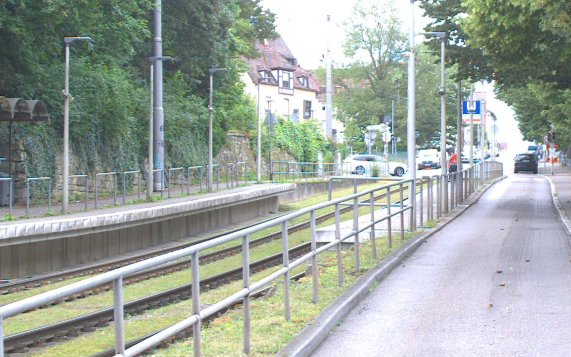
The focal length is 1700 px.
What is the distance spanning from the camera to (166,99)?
2408 inches

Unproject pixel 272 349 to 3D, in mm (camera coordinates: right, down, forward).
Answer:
(-103, 1340, 13372)

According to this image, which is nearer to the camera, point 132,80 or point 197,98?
point 132,80

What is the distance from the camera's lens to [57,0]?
42.4 meters

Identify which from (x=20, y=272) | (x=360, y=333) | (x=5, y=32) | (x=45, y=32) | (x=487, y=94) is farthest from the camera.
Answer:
(x=487, y=94)

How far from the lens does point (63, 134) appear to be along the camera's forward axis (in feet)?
156

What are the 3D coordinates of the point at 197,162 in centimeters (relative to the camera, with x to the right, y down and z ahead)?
(-331, -61, 6394)

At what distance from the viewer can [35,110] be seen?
41.8 m

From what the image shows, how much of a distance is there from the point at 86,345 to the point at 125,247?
69.0 feet

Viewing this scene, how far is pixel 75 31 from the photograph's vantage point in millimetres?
47736

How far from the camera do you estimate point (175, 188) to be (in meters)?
58.1

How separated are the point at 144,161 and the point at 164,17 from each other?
748 centimetres

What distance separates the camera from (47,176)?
4533cm

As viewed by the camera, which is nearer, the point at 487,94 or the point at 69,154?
the point at 69,154

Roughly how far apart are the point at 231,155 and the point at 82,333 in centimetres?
4892

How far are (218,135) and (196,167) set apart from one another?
408cm

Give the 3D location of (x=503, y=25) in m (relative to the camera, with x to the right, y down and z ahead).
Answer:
(4.94, -3.45, 38.41)

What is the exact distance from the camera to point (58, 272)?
36302mm

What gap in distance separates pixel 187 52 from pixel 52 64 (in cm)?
1448

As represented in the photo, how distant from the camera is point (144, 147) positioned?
56.2 meters

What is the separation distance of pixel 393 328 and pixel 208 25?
4638 centimetres

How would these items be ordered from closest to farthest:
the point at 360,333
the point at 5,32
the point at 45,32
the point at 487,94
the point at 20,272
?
1. the point at 360,333
2. the point at 20,272
3. the point at 5,32
4. the point at 45,32
5. the point at 487,94

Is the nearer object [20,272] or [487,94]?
[20,272]
